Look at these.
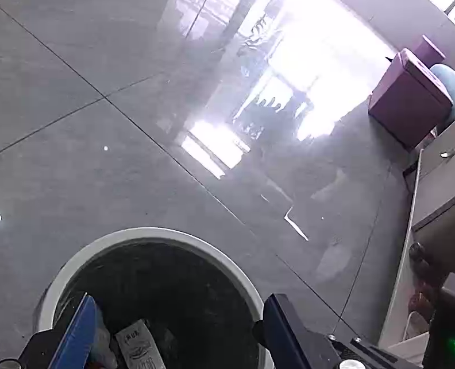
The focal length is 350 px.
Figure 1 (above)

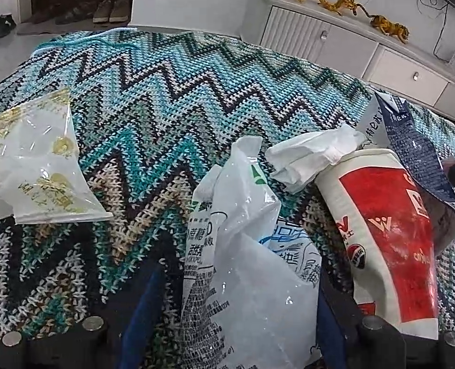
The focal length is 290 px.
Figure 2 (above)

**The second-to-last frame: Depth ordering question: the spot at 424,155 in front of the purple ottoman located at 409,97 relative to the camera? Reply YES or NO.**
YES

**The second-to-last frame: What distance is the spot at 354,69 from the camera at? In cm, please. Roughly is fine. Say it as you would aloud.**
one hundred ninety-one centimetres

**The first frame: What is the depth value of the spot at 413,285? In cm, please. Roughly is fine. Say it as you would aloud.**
seventy-five centimetres

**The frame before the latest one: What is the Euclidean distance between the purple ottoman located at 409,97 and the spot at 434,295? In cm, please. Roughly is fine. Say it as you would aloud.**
one hundred three centimetres

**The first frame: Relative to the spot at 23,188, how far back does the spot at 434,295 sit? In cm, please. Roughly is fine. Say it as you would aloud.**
fourteen centimetres

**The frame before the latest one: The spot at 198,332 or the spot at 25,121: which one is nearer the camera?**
the spot at 198,332

